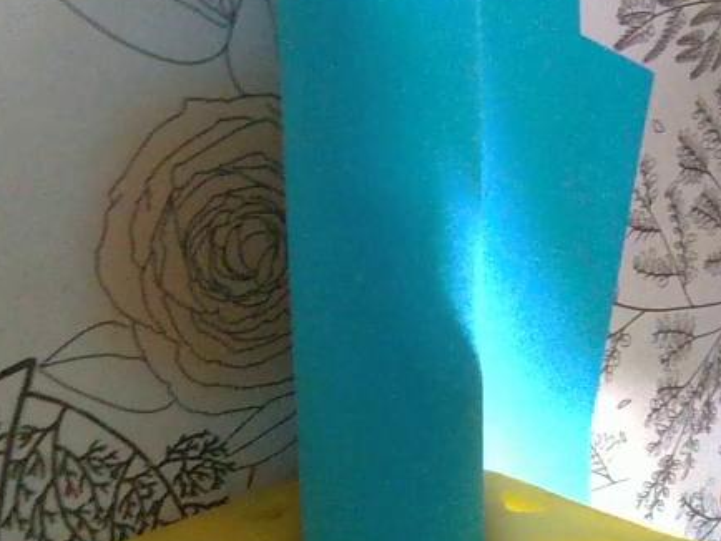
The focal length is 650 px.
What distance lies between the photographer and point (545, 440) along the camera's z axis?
124 millimetres

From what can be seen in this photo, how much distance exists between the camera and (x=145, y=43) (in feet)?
0.238

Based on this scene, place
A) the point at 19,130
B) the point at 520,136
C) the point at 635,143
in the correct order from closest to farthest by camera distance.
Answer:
the point at 19,130 → the point at 520,136 → the point at 635,143

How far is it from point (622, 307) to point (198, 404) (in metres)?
0.093

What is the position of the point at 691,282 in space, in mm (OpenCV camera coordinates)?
(79, 3, 152)

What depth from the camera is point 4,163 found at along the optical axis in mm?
66

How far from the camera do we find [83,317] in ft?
0.240

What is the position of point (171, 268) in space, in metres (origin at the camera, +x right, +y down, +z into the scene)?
(-0.022, 0.000, 0.078)

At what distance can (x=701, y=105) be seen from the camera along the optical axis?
142 mm

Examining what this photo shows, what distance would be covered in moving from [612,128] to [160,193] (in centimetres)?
8.7

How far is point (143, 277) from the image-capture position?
0.250 feet

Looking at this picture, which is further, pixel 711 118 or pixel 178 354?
pixel 711 118

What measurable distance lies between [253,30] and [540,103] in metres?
0.053

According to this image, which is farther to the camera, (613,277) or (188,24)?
(613,277)

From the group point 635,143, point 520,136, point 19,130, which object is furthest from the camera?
point 635,143

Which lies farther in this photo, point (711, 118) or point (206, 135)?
point (711, 118)

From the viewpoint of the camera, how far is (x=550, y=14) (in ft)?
0.352

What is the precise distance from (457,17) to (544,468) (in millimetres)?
96

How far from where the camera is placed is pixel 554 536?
7.1cm

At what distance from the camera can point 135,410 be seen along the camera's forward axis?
0.256 feet

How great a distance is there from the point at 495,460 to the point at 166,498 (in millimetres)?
60

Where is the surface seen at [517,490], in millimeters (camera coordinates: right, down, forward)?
(20, 28, 83)

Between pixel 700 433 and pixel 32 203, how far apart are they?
166 millimetres
